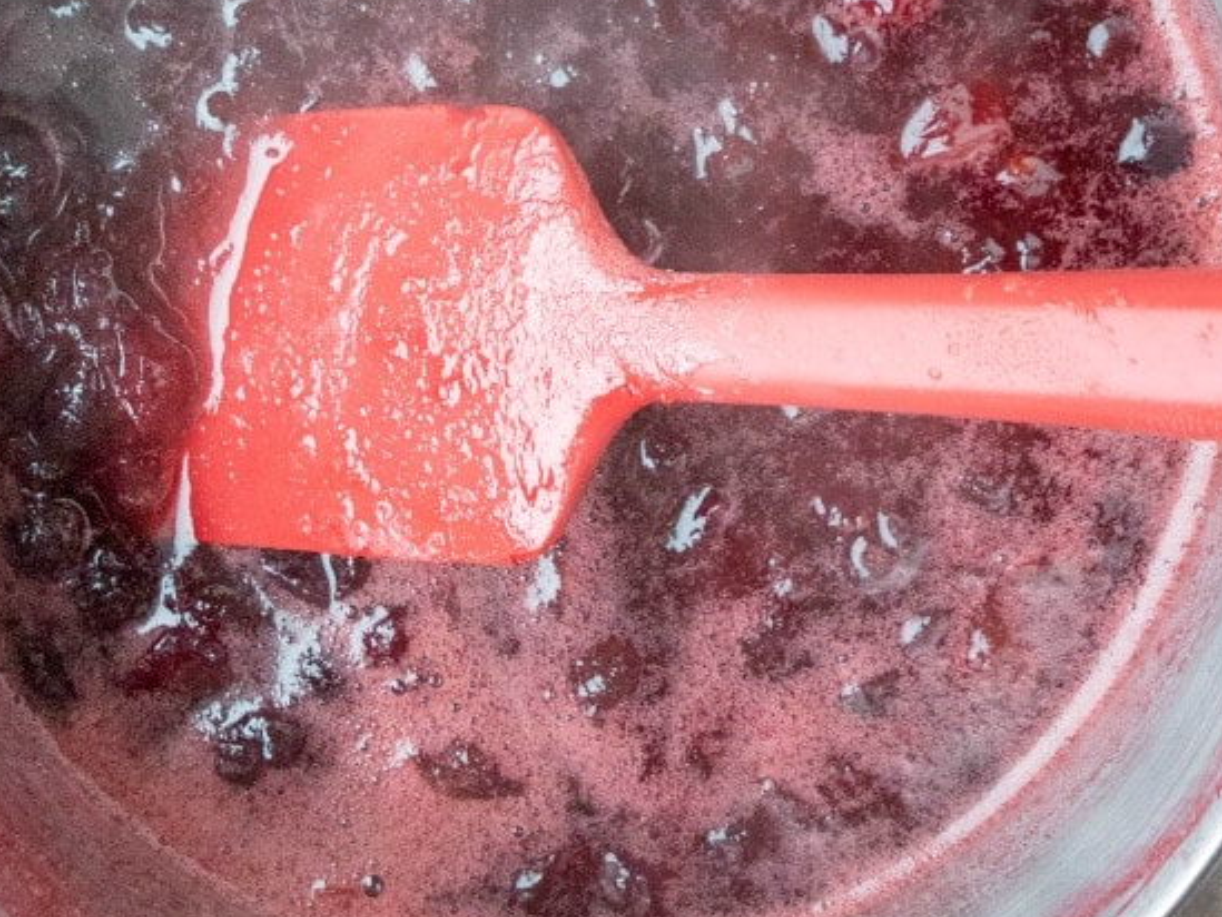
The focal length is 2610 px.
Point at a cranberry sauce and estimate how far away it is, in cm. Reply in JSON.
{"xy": [715, 116], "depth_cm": 33.6}
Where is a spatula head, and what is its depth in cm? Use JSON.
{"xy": [408, 337], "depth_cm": 33.5}
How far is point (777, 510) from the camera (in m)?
0.34
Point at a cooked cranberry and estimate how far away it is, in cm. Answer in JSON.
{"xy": [1, 170], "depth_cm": 33.7}
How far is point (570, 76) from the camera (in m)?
0.34
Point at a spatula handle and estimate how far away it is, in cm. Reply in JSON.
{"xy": [1051, 350], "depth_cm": 28.6}
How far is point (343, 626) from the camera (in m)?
0.35
